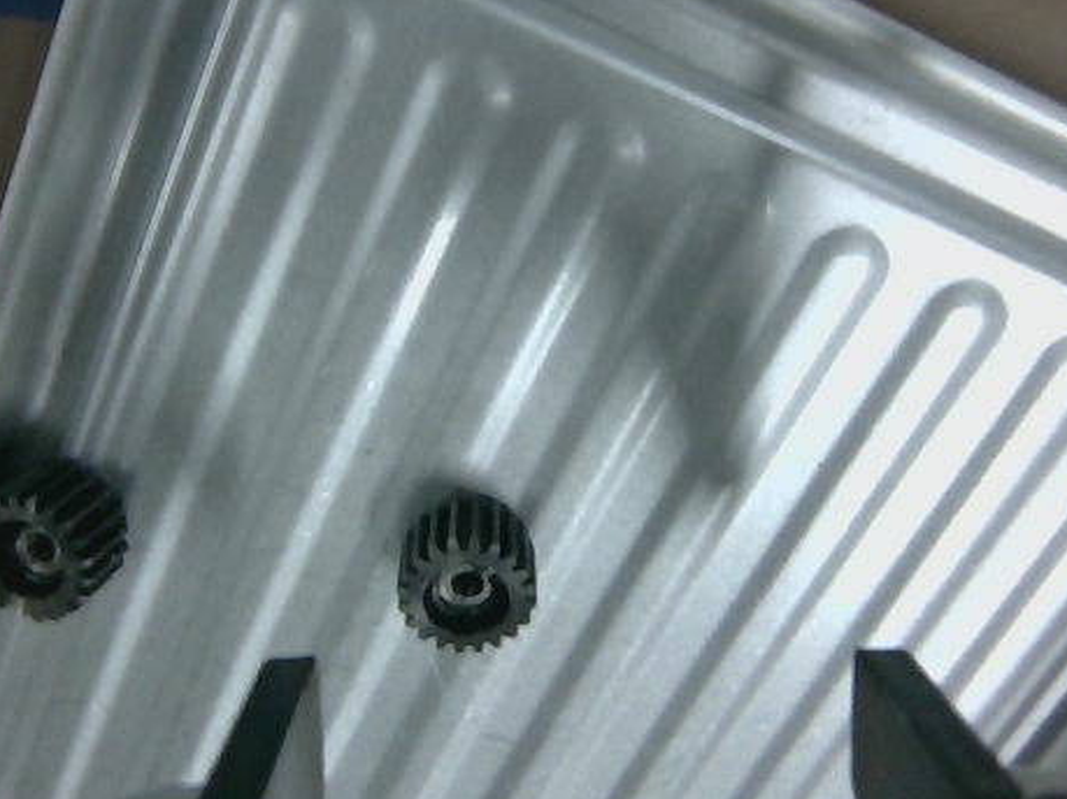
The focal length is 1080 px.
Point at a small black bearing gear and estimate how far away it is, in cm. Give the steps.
Position in the image: (468, 584)
Edge pixels: (467, 491), (467, 646)
Apparent size = 646 − 491 = 155 px
Physical size ≈ 2.3 cm
Distance from the camera = focal length × physical size / apparent size = 1080 × 2.3 / 155 = 16.0 cm
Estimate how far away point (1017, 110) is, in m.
0.148
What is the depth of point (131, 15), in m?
0.139
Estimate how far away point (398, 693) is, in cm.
18.4
